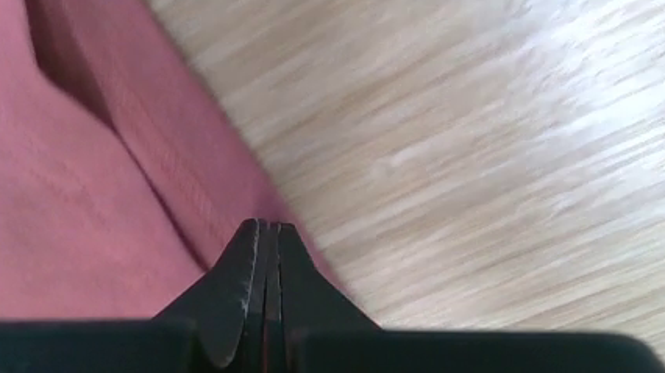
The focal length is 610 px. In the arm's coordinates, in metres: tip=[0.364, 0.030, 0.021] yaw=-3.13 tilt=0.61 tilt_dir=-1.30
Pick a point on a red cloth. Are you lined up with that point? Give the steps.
Red cloth: pixel (3, 147)
Where the gripper would land if it went straight down: (272, 229)
Error right in the image ≈ -0.069 m
Error up in the image ≈ 0.020 m
Image right, in the arm's axes = (cos(yaw), sin(yaw)) = (cos(-3.13), sin(-3.13)) = (-1.000, -0.012)
Image up, in the arm's axes = (-sin(yaw), cos(yaw)) = (0.012, -1.000)
Move = error right × image right + error up × image up = -0.069 × (-1.000, -0.012) + 0.020 × (0.012, -1.000) = (0.069, -0.019) m
New position = tip + move = (0.364, 0.030) + (0.069, -0.019) = (0.433, 0.011) m
Distance to move = √(0.069² + (-0.019)²) = 0.072 m
Lined up (within 0.02 m)? 0.072 ≥ 0.02, so no
